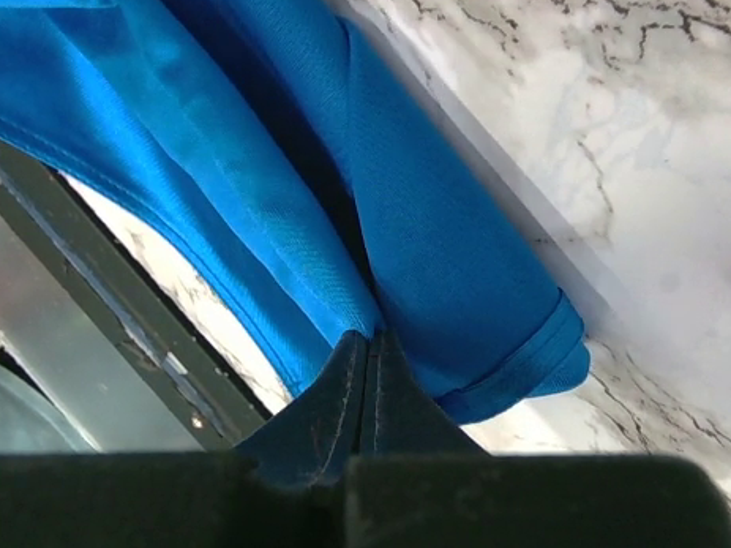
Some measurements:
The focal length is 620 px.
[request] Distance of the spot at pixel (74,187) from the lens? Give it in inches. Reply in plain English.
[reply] Measured from the camera, the spot at pixel (74,187) is 12.6 inches away.
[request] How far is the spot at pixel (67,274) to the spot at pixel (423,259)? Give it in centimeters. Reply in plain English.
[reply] Taking depth into account, the spot at pixel (67,274) and the spot at pixel (423,259) are 34.3 centimeters apart.
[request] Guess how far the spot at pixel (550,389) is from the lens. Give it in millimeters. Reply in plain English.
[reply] The spot at pixel (550,389) lies at roughly 148 millimeters from the camera.
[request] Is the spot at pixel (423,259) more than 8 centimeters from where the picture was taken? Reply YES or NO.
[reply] YES.
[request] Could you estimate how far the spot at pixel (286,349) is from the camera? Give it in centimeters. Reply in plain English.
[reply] Measured from the camera, the spot at pixel (286,349) is 24.3 centimeters away.
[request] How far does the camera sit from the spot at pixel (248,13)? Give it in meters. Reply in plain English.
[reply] The distance between the lens and the spot at pixel (248,13) is 0.144 meters.
